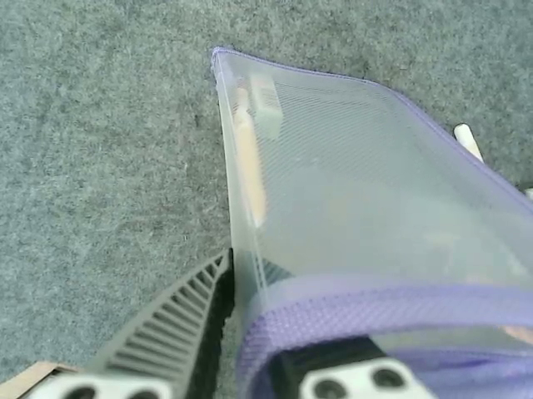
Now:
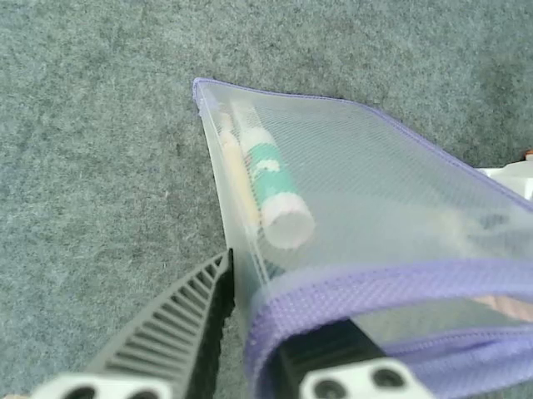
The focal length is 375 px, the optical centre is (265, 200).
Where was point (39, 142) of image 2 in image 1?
[58, 114]
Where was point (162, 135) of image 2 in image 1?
[180, 105]
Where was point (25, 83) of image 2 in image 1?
[41, 54]
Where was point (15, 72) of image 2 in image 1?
[31, 43]
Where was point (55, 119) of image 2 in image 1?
[73, 91]
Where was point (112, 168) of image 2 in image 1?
[131, 140]
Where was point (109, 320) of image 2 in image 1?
[132, 291]
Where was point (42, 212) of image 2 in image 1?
[63, 185]
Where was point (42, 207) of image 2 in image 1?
[64, 180]
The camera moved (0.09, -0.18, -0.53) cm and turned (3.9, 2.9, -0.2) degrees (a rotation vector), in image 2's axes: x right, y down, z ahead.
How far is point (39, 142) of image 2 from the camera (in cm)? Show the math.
Match in image 1: (58, 114)
Lens distortion: small
Corrected for the turn = (58, 114) rotated by (-3.9, -2.9, 0.2) degrees = (36, 138)
Disparity in y = 138 - 142 = -4 px, too small to triangulate
Depth ≈ 23.6 cm
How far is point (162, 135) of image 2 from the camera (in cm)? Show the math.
Match in image 1: (180, 105)
Lens distortion: small
Corrected for the turn = (180, 105) rotated by (-3.9, -2.9, 0.2) degrees = (162, 130)
Disparity in y = 130 - 135 = -5 px, too small to triangulate
Depth ≈ 25.9 cm
